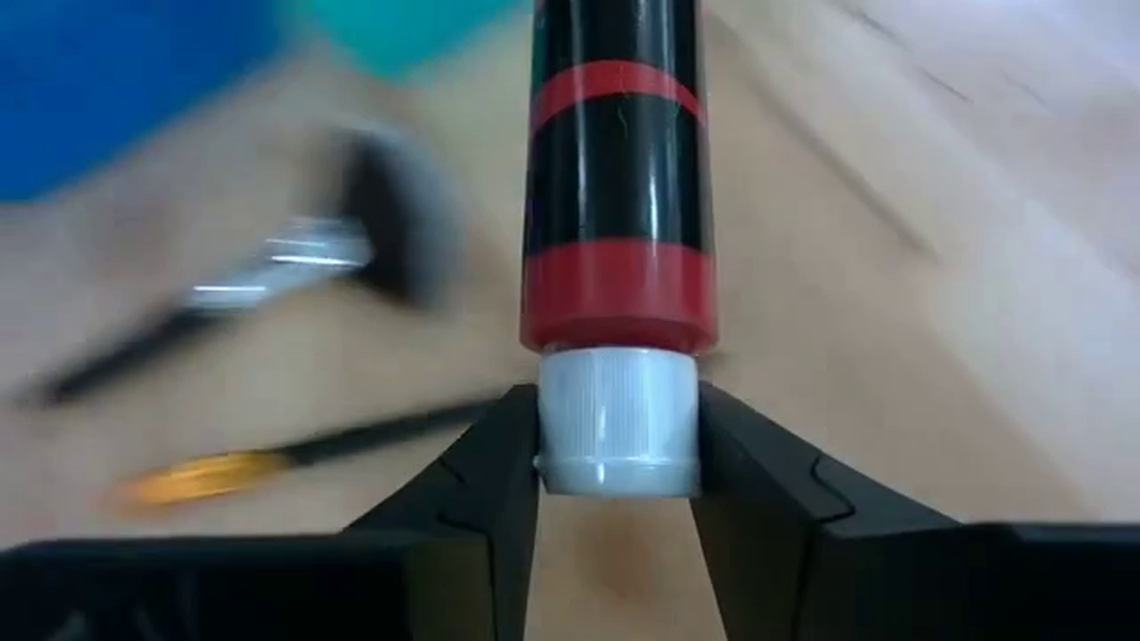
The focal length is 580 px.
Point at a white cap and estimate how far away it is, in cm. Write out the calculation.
Position in the image: (615, 390)
Opposite edges: (540, 421), (697, 421)
Span in the image = 697 − 540 = 157 px
True span ≈ 2.5 cm
Depth = focal length × true span ÷ span in the image = 580 × 2.5 ÷ 157 = 9.2 cm
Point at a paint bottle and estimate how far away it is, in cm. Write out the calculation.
Position in the image: (618, 267)
Opposite edges: (524, 248), (711, 248)
Span in the image = 711 − 524 = 187 px
True span ≈ 3.1 cm
Depth = focal length × true span ÷ span in the image = 580 × 3.1 ÷ 187 = 9.6 cm
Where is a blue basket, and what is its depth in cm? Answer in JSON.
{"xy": [113, 63], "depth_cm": 19.0}
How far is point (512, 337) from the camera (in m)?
0.170
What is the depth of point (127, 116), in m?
0.210
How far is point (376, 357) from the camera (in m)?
0.177
